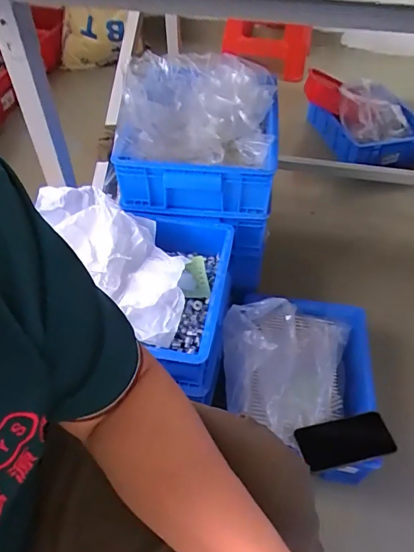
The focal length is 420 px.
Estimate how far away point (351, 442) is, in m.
0.707
